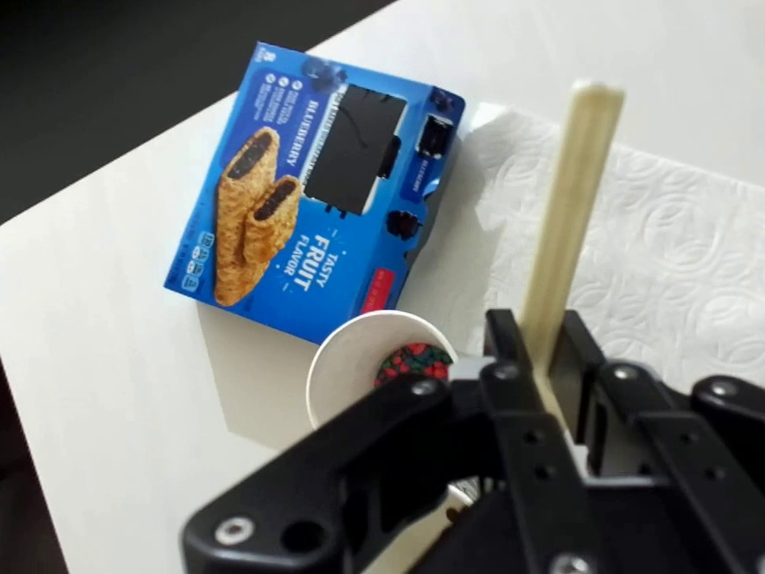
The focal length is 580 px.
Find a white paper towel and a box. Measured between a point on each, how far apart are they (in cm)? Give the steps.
White paper towel: pixel (722, 261), depth ≈ 39.4 cm
Box: pixel (311, 224), depth ≈ 40.8 cm
Difference in the image plane ≈ 28.1 cm
Depth difference = 40.8 - 39.4 = 1.4 cm
Straight-line distance = √(difference in the image plane² + depth difference²) = √(28.1² + 1.4²) = 28.1 cm
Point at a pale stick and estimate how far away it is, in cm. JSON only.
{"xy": [594, 110], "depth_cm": 12.6}
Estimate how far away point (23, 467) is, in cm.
131.5
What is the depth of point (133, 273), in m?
0.479
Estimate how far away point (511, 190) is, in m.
0.428
